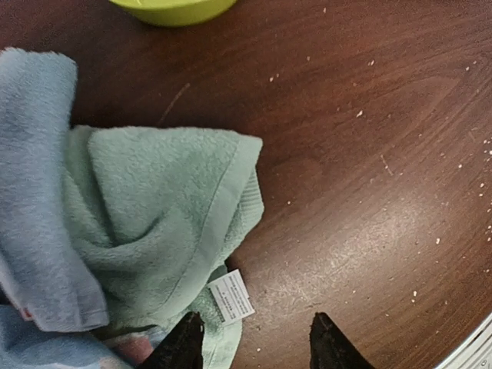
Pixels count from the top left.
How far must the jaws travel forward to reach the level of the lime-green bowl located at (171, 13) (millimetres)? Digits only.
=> 94
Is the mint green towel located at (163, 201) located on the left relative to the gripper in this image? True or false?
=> True
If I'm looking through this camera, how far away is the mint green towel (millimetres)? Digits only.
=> 121
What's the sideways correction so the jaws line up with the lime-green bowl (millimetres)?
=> left 50
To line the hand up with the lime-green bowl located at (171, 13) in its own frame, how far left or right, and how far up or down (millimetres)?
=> left 50 and up 133
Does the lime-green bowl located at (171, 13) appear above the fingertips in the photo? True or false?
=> True
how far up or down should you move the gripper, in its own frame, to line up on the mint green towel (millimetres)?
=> up 32
